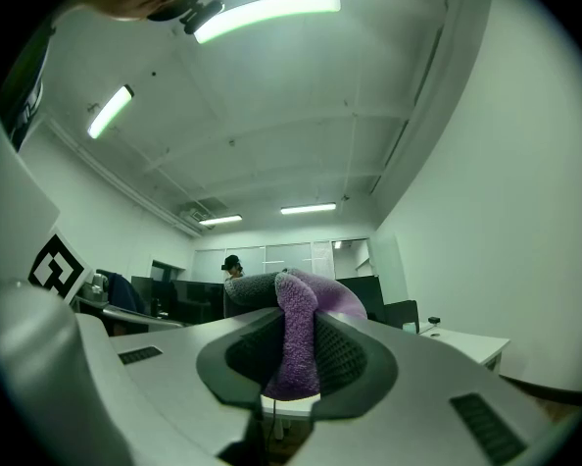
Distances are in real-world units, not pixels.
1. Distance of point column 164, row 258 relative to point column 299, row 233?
I get 405.6 centimetres.
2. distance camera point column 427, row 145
Roughly 149.7 centimetres.
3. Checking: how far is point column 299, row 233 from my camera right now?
Looks like 399.2 centimetres.
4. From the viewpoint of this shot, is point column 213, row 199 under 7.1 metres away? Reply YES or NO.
YES.
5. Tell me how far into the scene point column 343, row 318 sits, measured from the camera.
Depth: 8.2 centimetres.
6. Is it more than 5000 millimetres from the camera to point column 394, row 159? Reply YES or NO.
NO.
